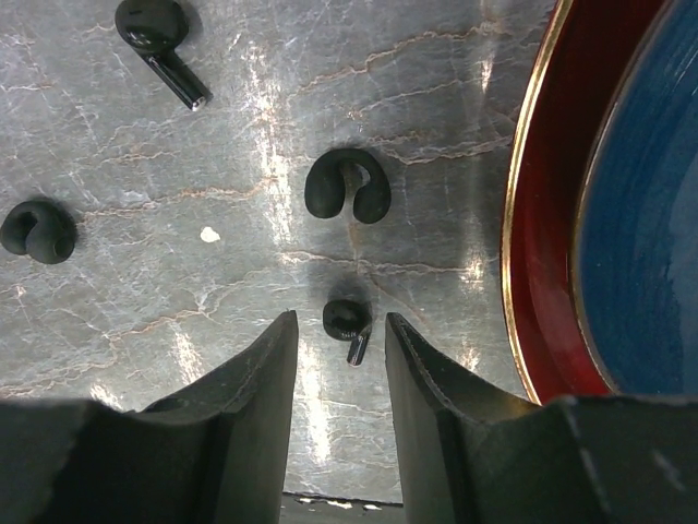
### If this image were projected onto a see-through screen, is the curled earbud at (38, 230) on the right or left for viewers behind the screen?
right

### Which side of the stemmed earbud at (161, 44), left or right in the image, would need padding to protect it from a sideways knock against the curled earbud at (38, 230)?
left

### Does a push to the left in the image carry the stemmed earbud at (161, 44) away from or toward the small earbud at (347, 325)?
away from

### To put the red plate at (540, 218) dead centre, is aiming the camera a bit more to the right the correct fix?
yes

